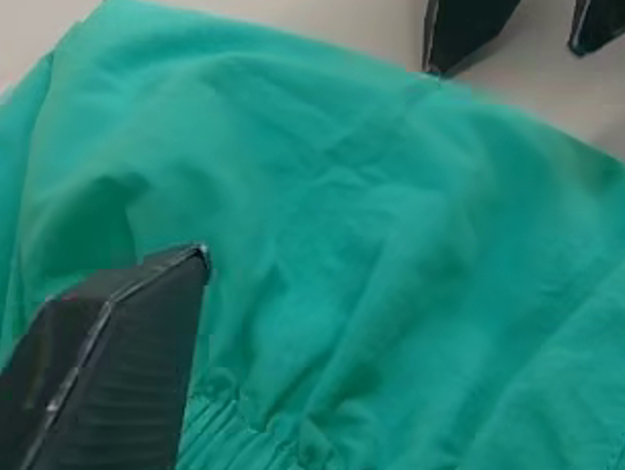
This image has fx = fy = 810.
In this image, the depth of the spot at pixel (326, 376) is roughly 0.163 metres.
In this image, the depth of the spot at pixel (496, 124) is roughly 0.208 metres.
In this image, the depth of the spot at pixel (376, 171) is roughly 0.201 metres.
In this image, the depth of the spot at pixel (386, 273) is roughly 0.180 metres.
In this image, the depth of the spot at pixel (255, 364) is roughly 0.166 metres.
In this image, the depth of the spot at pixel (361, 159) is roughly 0.202 metres.
